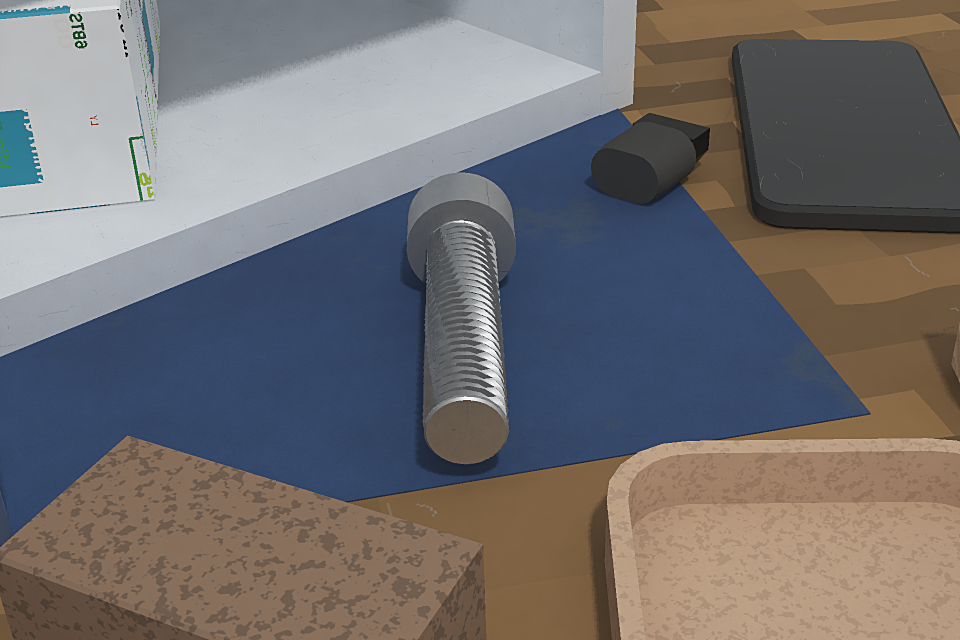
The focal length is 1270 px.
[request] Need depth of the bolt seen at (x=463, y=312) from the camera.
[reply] About 314 mm
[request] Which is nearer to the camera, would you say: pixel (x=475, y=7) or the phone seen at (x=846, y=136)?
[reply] The phone seen at (x=846, y=136)
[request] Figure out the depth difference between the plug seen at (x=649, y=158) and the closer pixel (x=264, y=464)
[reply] About 99 mm
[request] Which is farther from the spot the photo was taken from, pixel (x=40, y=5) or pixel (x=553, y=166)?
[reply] Pixel (x=553, y=166)
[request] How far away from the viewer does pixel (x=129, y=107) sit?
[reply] About 371 mm
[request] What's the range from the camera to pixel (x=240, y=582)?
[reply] About 226 mm
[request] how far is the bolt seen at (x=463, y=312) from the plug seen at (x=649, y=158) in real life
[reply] About 119 mm
